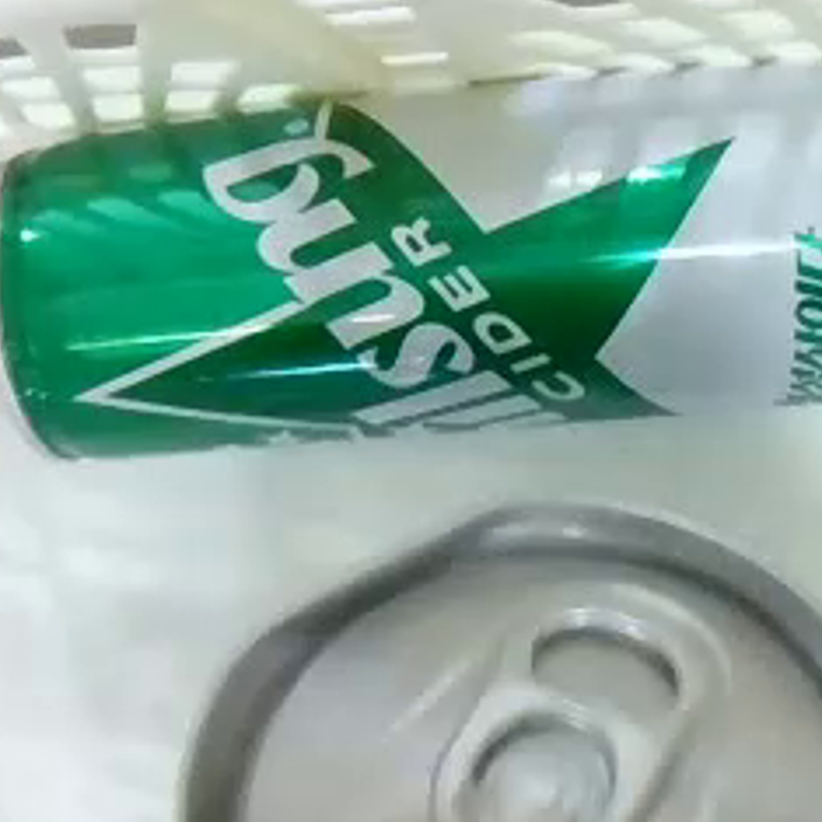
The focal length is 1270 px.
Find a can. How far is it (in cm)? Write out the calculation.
Position in the image: (519, 257)
Opposite edges: (446, 94), (476, 429)
Apparent span = √((476 − 446)² + (429 − 94)²) = 336 px
Real span ≈ 4.8 cm
Depth = focal length × real span / apparent span = 1270 × 4.8 / 336 = 18.1 cm
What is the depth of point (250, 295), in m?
0.169
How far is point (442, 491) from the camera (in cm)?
22.7
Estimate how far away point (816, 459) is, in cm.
22.2
